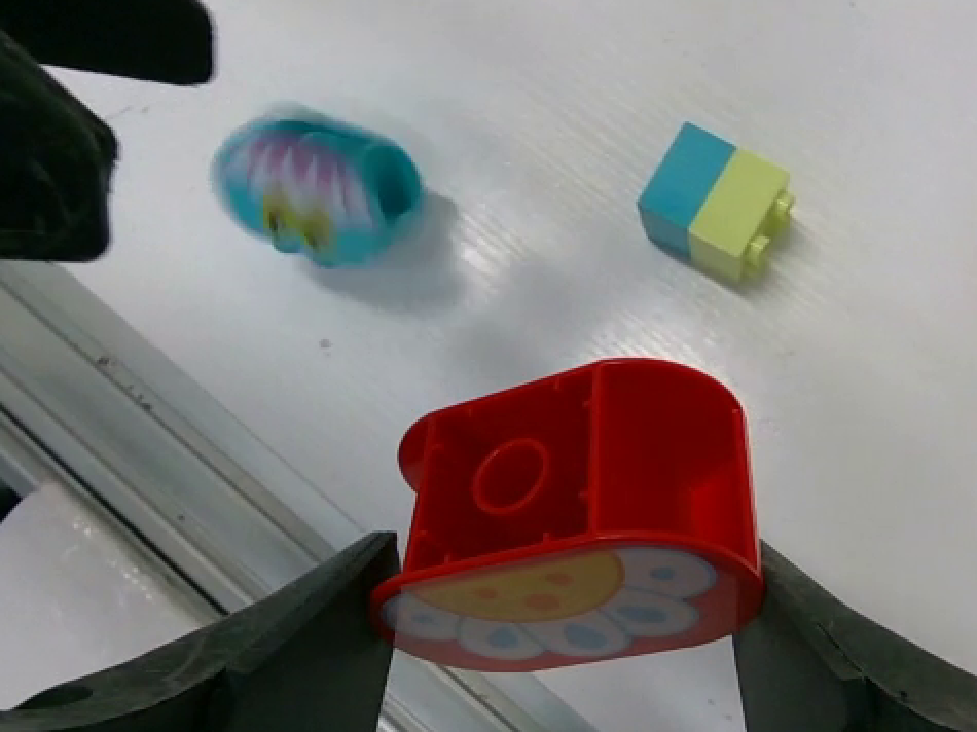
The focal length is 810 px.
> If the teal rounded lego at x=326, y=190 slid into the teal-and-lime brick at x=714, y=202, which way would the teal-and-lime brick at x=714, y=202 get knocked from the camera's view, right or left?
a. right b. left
a
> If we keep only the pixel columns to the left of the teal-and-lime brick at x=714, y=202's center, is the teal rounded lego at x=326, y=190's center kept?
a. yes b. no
a
